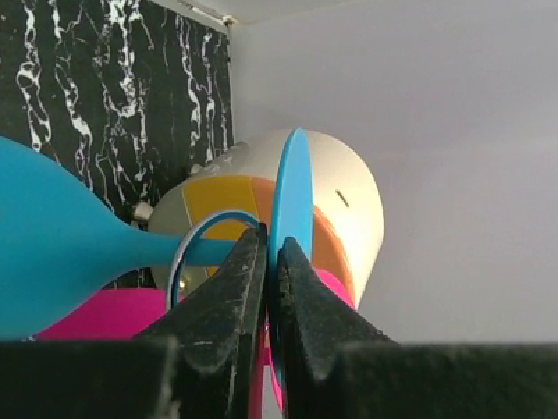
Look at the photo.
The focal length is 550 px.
camera range to the surface at x=241, y=206 - 0.547 m
which farther the surface at x=159, y=330 vs the surface at x=394, y=311 - the surface at x=394, y=311
the surface at x=379, y=273 distance from viewpoint - 0.806 m
deeper object, the surface at x=64, y=196 vs the surface at x=413, y=276 - the surface at x=413, y=276
range to the surface at x=536, y=119 - 0.700 m
